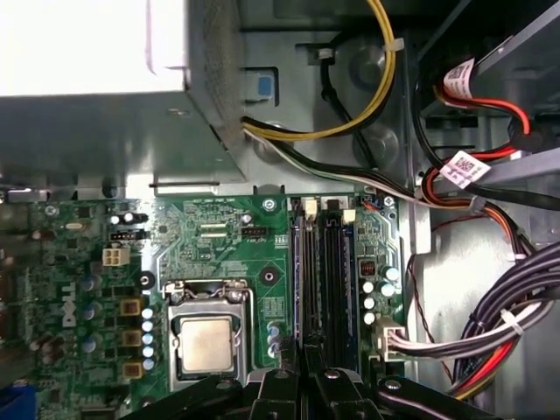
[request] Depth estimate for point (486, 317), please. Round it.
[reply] ~16 centimetres.
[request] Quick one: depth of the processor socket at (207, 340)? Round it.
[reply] ~20 centimetres.
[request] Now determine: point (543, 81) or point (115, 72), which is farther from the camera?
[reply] Point (543, 81).
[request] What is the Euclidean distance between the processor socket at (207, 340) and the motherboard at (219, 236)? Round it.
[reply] ~6 centimetres.
